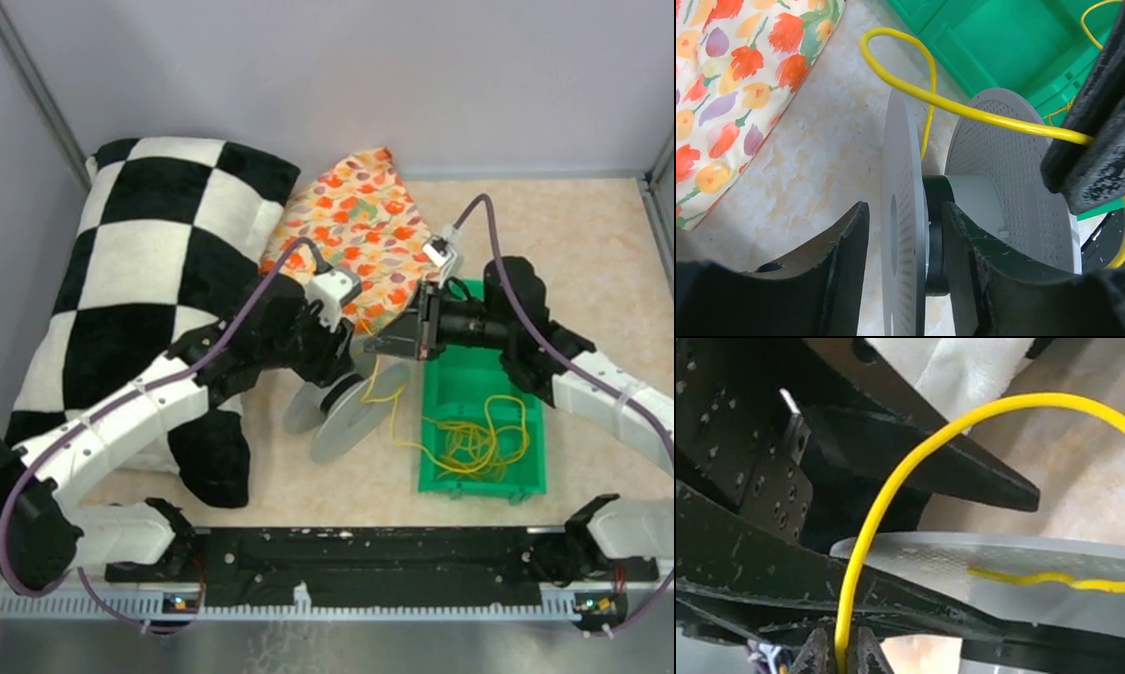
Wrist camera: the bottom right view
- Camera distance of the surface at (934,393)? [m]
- 0.369 meters.
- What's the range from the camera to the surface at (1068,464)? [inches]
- 16.0 inches.
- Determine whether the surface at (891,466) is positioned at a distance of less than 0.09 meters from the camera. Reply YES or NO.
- NO.
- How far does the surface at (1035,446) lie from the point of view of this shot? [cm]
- 43.0 centimeters.
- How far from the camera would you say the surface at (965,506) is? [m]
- 0.464 meters.
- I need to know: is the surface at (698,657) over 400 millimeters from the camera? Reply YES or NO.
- YES.
